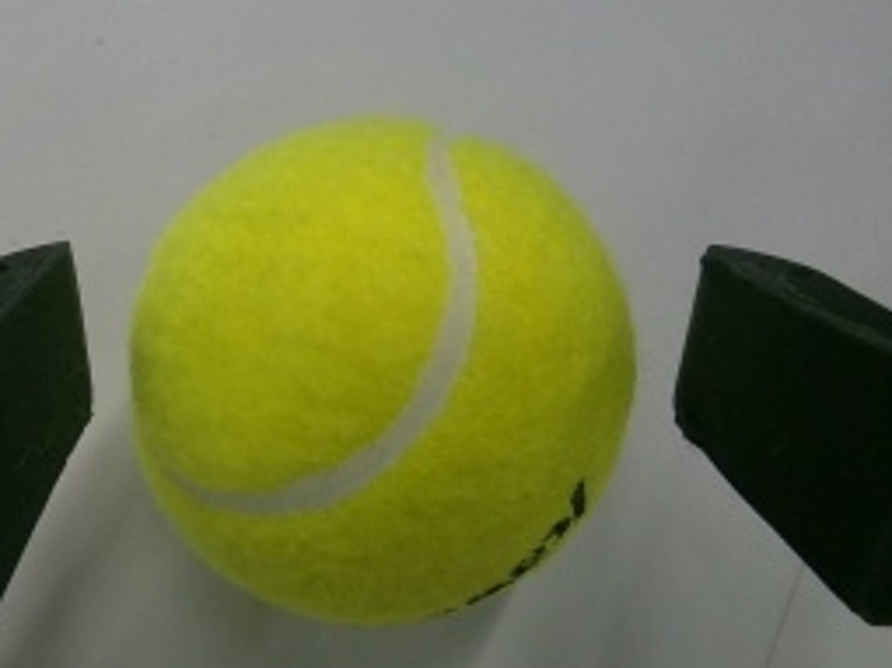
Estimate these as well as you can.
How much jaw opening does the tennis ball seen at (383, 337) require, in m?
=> 0.057 m
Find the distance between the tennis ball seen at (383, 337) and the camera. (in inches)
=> 2.9 in
